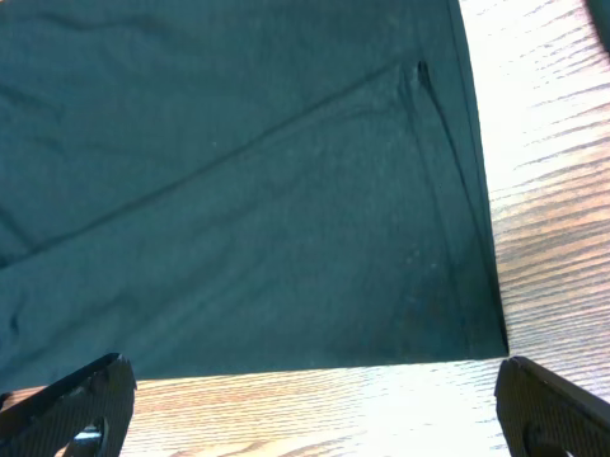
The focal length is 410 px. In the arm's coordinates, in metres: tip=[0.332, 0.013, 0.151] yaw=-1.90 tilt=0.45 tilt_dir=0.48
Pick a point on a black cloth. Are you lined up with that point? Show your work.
Black cloth: at (200, 208)
Where the gripper would land: (406, 254)
Gap right in the picture ≈ -0.145 m
Gap up in the picture ≈ 0.022 m
Picture right, in the arm's axes = (cos(yaw), sin(yaw)) = (cos(-1.90), sin(-1.90)) = (-0.323, -0.946)
Picture up, in the arm's axes = (-sin(yaw), cos(yaw)) = (0.946, -0.323)
Move = gap right · picture right + gap up · picture up = -0.145 · (-0.323, -0.946) + 0.022 · (0.946, -0.323) = (0.068, 0.130) m
Target = tip + move = (0.332, 0.013) + (0.068, 0.130) = (0.400, 0.143) m
Length of the move = √(0.068² + 0.130²) = 0.147 m
Lined up (within 0.02 m)? 0.147 ≥ 0.02, so no
